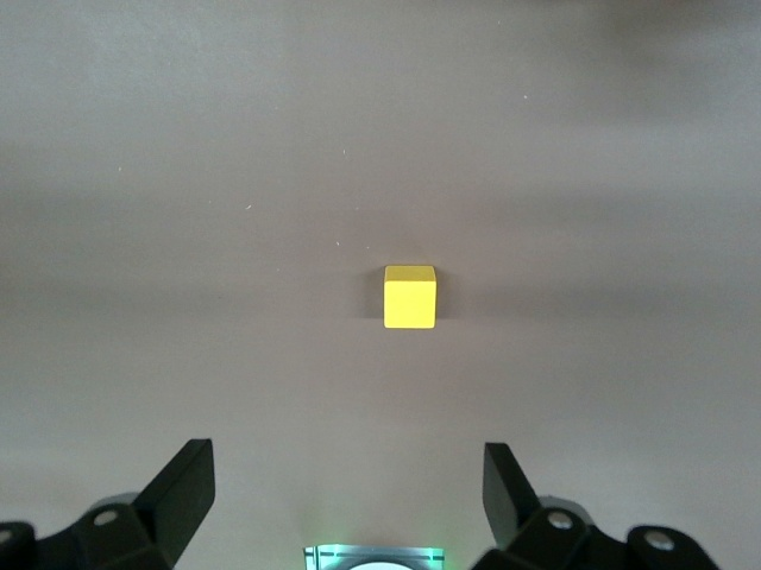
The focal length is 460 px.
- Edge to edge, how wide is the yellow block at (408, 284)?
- The true width of the yellow block at (408, 284) is 0.048 meters.
